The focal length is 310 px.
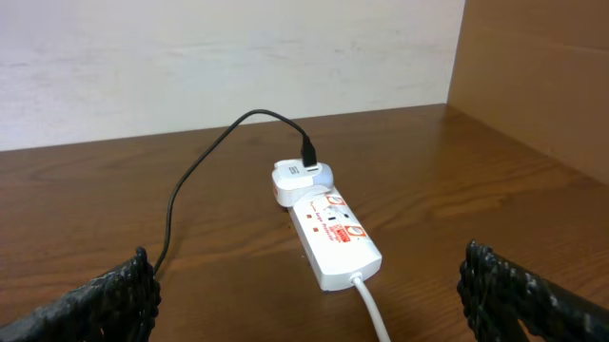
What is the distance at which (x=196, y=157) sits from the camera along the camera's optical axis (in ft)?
1.642

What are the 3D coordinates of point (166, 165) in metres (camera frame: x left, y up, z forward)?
(0.210, 0.006, 0.477)

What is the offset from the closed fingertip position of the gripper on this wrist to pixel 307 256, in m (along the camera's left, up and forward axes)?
(-0.007, -0.055, 0.224)

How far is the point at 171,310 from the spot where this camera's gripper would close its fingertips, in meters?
0.225

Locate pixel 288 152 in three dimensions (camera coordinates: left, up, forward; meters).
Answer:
(0.021, 0.028, 0.510)

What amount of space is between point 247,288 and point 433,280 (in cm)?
17.7

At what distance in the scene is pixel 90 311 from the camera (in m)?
0.070

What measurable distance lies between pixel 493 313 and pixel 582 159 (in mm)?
517

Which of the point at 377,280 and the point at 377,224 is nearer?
the point at 377,280

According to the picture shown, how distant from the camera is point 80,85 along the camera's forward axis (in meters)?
0.503

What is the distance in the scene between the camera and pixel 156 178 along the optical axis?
1.468ft

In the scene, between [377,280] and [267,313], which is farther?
[377,280]

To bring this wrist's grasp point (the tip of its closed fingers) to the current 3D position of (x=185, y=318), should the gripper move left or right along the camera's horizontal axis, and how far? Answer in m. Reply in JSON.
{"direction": "left", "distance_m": 0.099}

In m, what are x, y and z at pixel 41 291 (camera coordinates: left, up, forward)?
(0.242, -0.113, 0.284)

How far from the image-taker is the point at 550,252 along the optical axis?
1.065ft

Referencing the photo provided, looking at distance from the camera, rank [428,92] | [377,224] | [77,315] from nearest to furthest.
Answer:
[77,315], [377,224], [428,92]

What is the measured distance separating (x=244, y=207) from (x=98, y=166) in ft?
0.863

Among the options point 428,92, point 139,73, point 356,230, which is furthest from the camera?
point 428,92

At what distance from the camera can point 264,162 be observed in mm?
480

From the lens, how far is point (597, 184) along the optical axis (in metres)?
0.428

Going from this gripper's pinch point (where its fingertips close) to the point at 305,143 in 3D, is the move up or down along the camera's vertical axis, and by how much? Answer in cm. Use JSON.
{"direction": "up", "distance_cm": 6.4}

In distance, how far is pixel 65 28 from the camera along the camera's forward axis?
46.1 centimetres

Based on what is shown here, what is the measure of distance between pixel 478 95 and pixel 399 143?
0.724 ft

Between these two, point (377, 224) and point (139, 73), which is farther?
point (139, 73)

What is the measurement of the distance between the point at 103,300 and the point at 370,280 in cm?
25.9

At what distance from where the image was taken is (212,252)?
32.5cm

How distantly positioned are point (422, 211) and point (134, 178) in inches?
15.74
